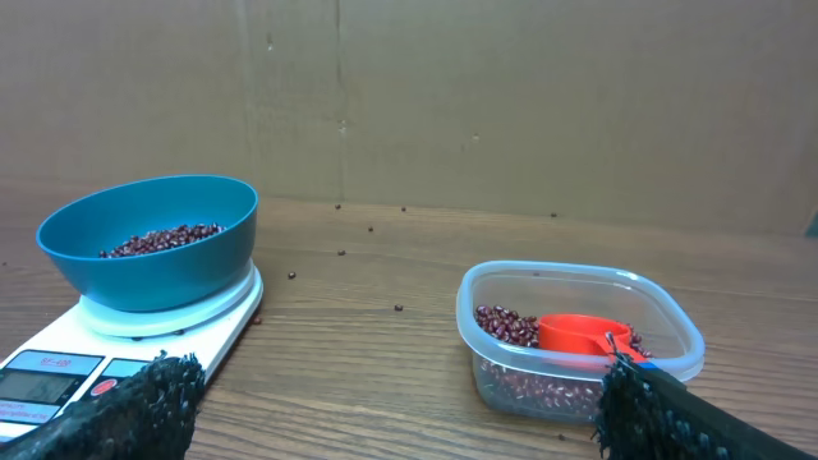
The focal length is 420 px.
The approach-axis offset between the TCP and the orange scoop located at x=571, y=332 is 6.3 in.
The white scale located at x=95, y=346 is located 13.2 in from the end effector's fingertips.
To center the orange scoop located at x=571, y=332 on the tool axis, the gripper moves 4.5 in to the right and 4.5 in down.
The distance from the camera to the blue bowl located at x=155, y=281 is 12.0 in.
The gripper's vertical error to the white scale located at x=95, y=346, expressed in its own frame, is 5.7 in down.
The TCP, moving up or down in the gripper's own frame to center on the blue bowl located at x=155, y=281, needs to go 3.6 in down.
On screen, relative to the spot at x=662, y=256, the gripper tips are lower.
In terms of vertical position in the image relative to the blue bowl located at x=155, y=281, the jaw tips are further down.
